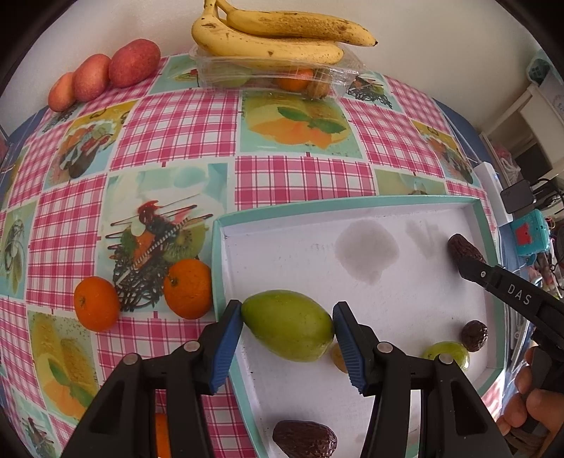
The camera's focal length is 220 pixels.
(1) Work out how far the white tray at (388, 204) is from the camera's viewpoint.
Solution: around 15.8 centimetres
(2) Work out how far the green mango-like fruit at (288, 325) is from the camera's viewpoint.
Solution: around 9.6 centimetres
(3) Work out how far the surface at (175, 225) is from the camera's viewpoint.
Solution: around 14.4 centimetres
